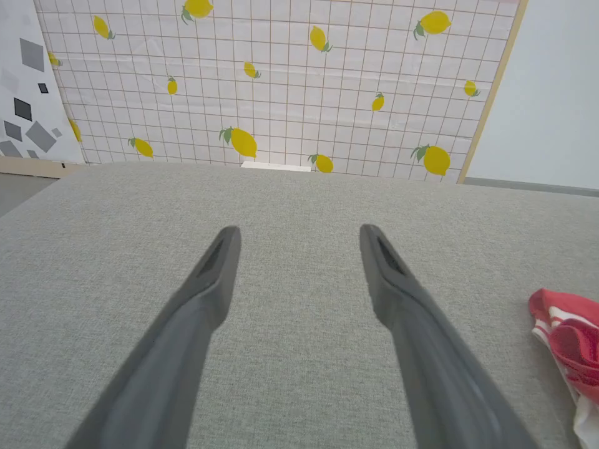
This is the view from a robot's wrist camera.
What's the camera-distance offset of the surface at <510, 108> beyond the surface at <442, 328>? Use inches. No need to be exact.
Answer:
35 inches
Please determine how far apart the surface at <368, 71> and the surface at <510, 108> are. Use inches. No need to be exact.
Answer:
21 inches
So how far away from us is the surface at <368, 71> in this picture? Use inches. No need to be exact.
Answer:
31 inches
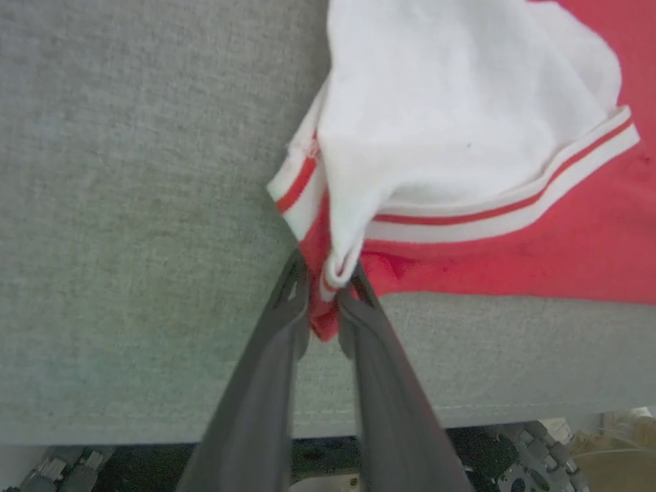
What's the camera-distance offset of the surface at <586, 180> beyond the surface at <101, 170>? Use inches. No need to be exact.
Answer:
2 inches
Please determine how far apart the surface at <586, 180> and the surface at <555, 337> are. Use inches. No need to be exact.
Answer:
3 inches
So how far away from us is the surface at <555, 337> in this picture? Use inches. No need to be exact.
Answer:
6 inches
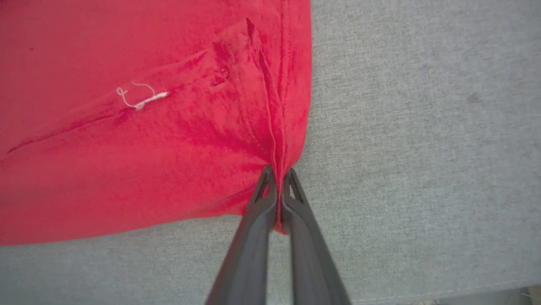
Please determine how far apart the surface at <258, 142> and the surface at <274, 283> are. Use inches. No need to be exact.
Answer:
3 inches
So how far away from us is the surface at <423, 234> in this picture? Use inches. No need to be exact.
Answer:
4 inches
